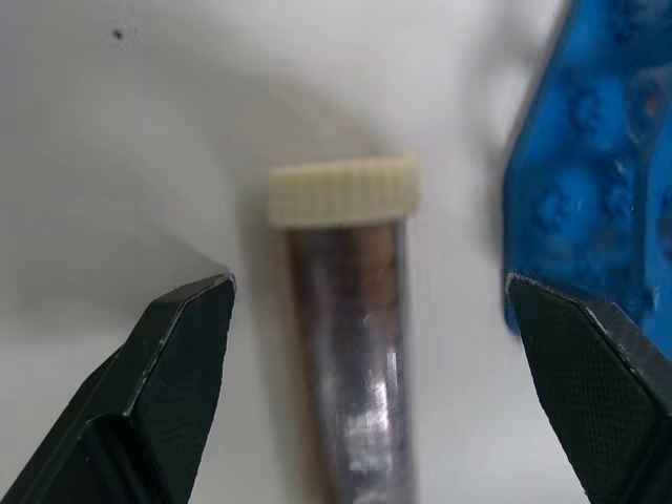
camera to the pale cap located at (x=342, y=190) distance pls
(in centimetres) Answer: ~9.2 cm
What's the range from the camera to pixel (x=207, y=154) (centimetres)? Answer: ~9.5 cm
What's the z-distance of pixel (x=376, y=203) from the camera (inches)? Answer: ~3.7 in
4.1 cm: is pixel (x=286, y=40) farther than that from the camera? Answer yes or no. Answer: Yes
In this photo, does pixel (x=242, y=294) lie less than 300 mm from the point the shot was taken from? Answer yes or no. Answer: Yes
